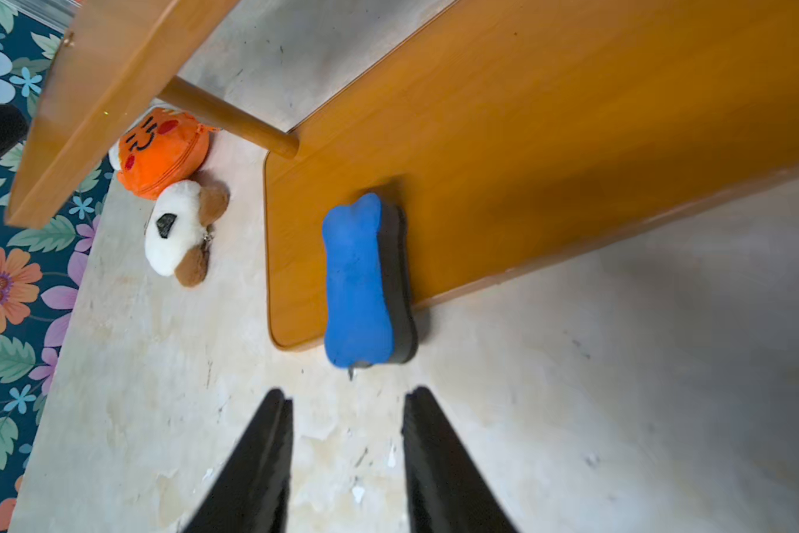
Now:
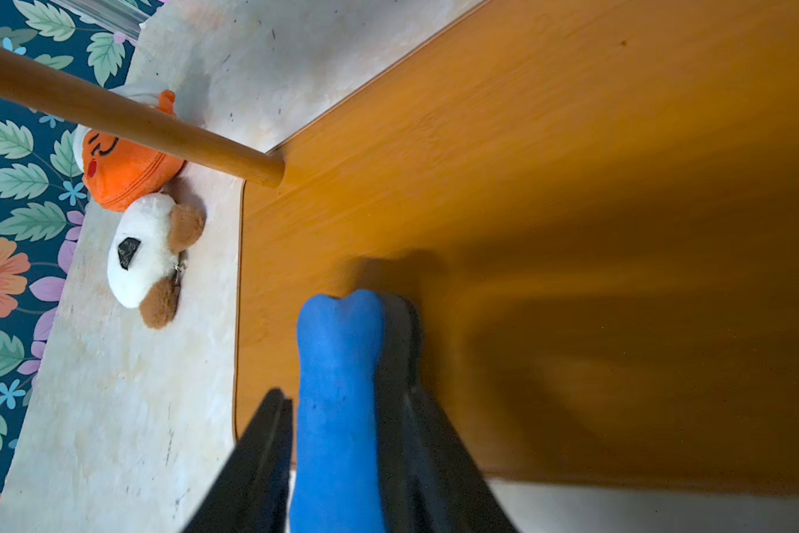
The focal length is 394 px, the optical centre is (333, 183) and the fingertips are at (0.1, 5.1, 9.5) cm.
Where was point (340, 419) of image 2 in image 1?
[356, 272]
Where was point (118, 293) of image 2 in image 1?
[156, 261]
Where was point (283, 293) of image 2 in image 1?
[304, 229]
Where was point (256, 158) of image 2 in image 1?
[280, 132]
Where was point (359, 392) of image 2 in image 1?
[368, 253]
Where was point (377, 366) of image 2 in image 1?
[379, 236]
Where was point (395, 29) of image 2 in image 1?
[379, 36]
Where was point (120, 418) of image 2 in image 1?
[156, 371]
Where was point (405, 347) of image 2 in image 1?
[396, 227]
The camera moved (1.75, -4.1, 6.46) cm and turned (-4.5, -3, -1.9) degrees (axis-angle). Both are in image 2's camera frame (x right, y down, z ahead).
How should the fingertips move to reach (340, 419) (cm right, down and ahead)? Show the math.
Same point in image 1: (356, 272)
Lens distortion: small
Corrected for the turn = (356, 272) rotated by (4.5, 3, 1.9) degrees = (374, 241)
Shift in y = 241 - 419 = -178 px
Pixels from centre = 241 - 183 = 58 px
Depth = (focal length * move down - pixels from centre * move ahead) / shift = (394 * (-4.1) - 58 * 6.46) / (-178) = (-1615.4 - 374.68) / (-178) = -1990.08 / (-178) = 11.2 cm
Right of the camera: about 0.2 cm
Down from the camera: about 6.3 cm
From the fingertips = (right, down, depth) - fingertips = (0.2, 6.3, 11.2) - (0.1, 5.1, 9.5) = (0.1, 1.2, 1.7) cm
Between the fingers? no
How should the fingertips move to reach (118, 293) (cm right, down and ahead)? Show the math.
Same point in image 1: (156, 261)
Lens distortion: small
Corrected for the turn = (156, 261) rotated by (4.5, 3, 1.9) degrees = (180, 223)
Shift in y = 223 - 293 = -70 px
Pixels from centre = 223 - 183 = 40 px
Depth = (focal length * move down - pixels from centre * move ahead) / shift = (394 * (-4.1) - 40 * 6.46) / (-70) = (-1615.4 - 258.4) / (-70) = -1873.8 / (-70) = 26.8 cm
Right of the camera: about -14.7 cm
Down from the camera: about 7.0 cm
From the fingertips = (right, down, depth) - fingertips = (-14.7, 7.0, 26.8) - (0.1, 5.1, 9.5) = (-14.8, 1.9, 17.3) cm
Between the fingers? no
